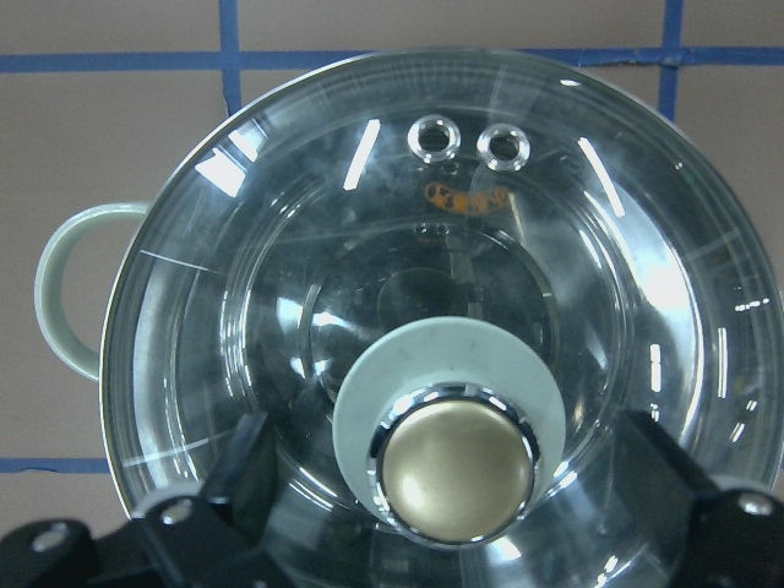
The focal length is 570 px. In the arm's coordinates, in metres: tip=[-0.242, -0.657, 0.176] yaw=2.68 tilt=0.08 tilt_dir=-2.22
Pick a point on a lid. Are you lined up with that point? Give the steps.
Lid: at (396, 190)
Where the gripper would land: (443, 430)
Offset right in the picture ≈ -0.013 m
Offset up in the picture ≈ 0.068 m
Picture right, in the arm's axes = (cos(yaw), sin(yaw)) = (cos(2.68), sin(2.68)) = (-0.895, 0.445)
Picture up, in the arm's axes = (-sin(yaw), cos(yaw)) = (-0.445, -0.895)
Move = offset right · picture right + offset up · picture up = -0.013 · (-0.895, 0.445) + 0.068 · (-0.445, -0.895) = (-0.019, -0.067) m
Goal = tip + move = (-0.242, -0.657) + (-0.019, -0.067) = (-0.261, -0.724) m
Distance to move = √((-0.019)² + (-0.067)²) = 0.070 m
Lined up (within 0.02 m)? 0.070 ≥ 0.02, so no
